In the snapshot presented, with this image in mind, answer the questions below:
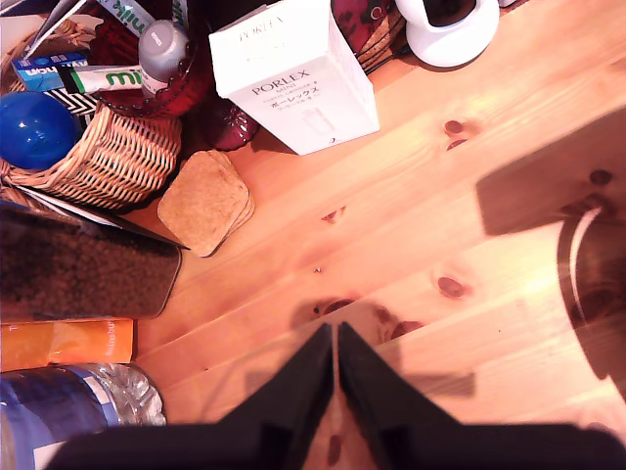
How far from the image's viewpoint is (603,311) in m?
0.243

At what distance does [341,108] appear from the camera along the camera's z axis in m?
0.279

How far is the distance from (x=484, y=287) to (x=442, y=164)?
8.5 cm

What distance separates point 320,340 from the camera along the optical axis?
11.8 centimetres

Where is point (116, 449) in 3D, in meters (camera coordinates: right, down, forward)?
(-0.025, 0.027, 0.055)

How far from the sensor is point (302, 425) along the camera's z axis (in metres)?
0.081

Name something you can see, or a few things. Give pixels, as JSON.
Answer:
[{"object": "plastic bottle", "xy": [67, 411]}, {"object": "white box", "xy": [292, 73]}]

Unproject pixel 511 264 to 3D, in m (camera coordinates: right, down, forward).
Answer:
(0.117, 0.019, 0.266)

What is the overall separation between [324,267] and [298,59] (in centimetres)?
14.8

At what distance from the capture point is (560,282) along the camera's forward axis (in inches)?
10.00

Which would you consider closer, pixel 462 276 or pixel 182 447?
pixel 182 447

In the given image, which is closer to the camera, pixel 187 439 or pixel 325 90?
pixel 187 439

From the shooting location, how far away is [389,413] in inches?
3.20

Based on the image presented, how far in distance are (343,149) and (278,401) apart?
261 millimetres

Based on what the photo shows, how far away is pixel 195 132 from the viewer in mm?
392

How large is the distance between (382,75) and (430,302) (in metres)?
0.166

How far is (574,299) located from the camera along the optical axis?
0.819 ft

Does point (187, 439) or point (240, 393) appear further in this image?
point (240, 393)
